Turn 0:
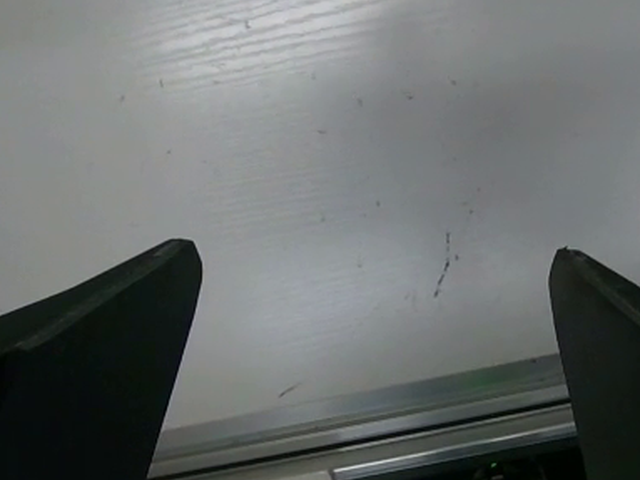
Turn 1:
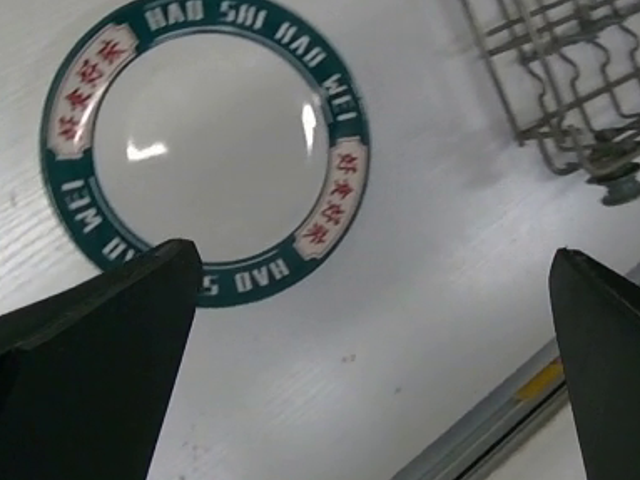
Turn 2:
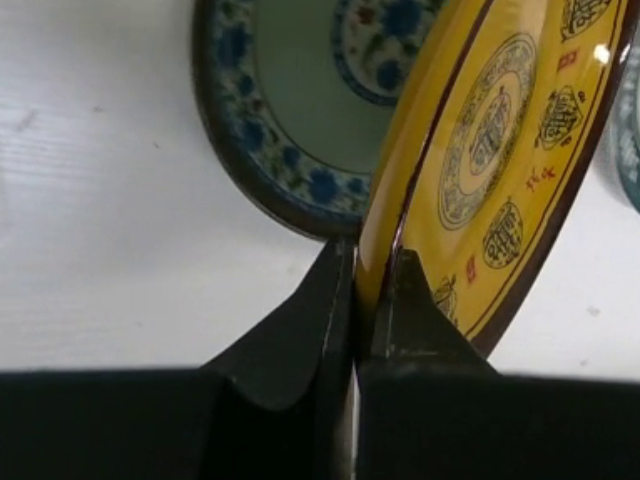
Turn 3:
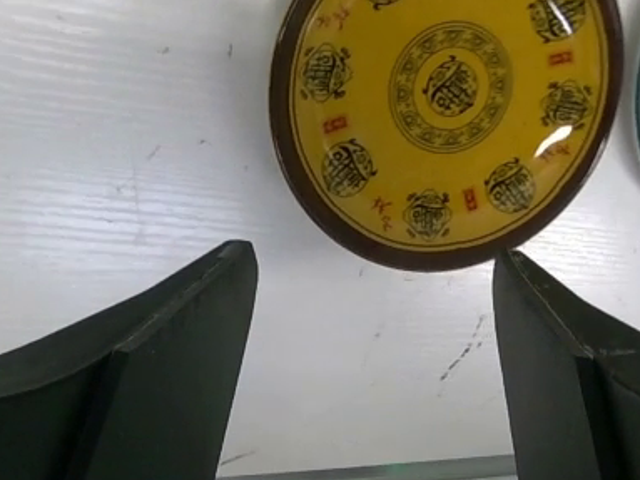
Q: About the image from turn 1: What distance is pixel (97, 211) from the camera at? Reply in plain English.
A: Looks like 367 mm.
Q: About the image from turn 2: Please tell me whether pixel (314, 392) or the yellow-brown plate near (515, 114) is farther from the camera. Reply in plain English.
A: That's the yellow-brown plate near (515, 114).
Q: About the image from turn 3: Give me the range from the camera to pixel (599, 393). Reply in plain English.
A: I'd estimate 70 mm.
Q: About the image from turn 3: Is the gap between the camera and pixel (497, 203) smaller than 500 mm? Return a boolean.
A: True
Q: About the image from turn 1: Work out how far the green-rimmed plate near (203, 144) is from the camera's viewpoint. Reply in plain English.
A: Roughly 378 mm from the viewpoint.
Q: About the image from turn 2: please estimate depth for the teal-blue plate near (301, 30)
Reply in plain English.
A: Looks like 197 mm.
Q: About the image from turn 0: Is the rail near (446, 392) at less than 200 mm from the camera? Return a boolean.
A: False
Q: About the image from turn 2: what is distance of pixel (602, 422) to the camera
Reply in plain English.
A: 32 mm from the camera.
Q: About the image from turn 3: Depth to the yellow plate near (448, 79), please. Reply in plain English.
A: Depth: 258 mm.
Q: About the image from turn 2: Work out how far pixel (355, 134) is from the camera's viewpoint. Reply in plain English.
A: About 223 mm.
